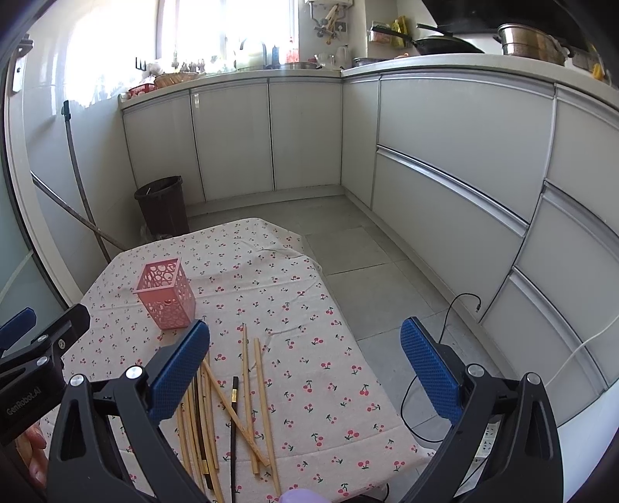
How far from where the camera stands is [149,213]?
0.92 meters

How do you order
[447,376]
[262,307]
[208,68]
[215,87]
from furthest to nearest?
[208,68] > [215,87] > [262,307] > [447,376]

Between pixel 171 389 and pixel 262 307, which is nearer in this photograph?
pixel 171 389

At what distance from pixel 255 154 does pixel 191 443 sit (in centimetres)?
124.4

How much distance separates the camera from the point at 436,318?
2.210ft

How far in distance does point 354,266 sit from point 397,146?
1.606 feet

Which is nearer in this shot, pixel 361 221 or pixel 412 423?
pixel 412 423

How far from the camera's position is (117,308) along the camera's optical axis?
38.5cm

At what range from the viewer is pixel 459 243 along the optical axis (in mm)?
593

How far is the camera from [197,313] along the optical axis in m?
0.39

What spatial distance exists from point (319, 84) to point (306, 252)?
0.89 metres

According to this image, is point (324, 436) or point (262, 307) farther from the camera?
point (262, 307)

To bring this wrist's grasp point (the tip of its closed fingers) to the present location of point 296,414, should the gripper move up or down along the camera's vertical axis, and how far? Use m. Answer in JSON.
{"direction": "down", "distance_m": 0.163}

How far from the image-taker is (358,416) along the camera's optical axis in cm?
24.5

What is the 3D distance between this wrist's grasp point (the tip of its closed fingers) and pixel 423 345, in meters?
0.06

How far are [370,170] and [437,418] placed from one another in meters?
0.99

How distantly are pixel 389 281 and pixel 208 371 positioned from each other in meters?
0.70

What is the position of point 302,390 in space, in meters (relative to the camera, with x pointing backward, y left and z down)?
(-0.281, 0.004, 0.178)

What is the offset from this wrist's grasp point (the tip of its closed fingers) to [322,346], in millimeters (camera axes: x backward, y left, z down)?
(-210, -24, 99)

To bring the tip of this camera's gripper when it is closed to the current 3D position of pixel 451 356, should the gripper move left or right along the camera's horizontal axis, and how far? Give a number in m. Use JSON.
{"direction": "right", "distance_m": 0.056}

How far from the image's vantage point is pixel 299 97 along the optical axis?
1.04 meters

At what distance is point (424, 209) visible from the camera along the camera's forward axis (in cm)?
71.8

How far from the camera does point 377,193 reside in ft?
3.34

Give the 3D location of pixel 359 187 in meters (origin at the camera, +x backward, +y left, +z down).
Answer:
(-1.178, -0.280, -0.352)

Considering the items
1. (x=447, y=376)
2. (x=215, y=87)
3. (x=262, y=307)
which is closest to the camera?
(x=447, y=376)

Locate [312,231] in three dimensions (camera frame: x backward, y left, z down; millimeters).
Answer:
(-1129, -31, -117)

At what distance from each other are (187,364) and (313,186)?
1369mm
